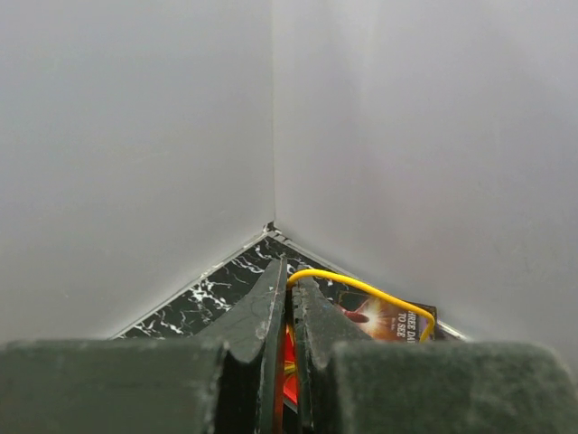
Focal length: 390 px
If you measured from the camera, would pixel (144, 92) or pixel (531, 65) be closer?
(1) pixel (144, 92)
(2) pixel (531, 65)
(2) pixel (531, 65)
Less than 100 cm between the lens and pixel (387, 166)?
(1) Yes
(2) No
(1) Yes
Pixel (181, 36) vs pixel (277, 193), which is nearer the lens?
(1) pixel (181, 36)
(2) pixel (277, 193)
(1) pixel (181, 36)
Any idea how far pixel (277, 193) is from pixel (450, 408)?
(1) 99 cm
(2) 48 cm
(1) 99 cm
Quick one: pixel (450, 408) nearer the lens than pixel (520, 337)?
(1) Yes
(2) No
(1) Yes
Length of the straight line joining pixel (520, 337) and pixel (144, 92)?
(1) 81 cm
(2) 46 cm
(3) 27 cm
(1) 81 cm
